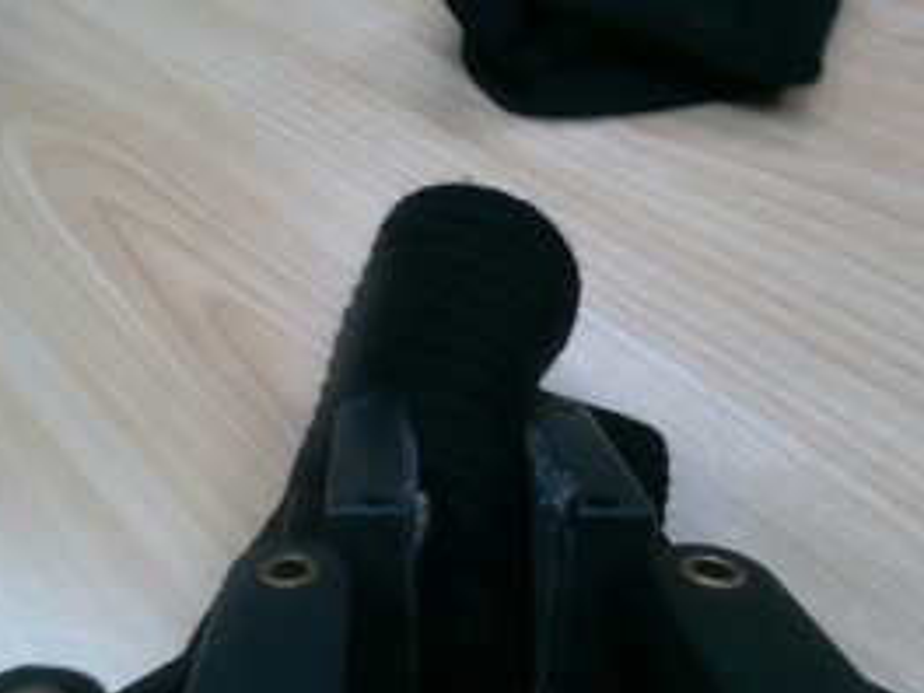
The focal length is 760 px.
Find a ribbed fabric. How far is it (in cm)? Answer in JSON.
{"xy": [565, 57], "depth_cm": 19.0}
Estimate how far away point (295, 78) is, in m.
0.220
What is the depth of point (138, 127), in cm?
21.7
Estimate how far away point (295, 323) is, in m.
0.173
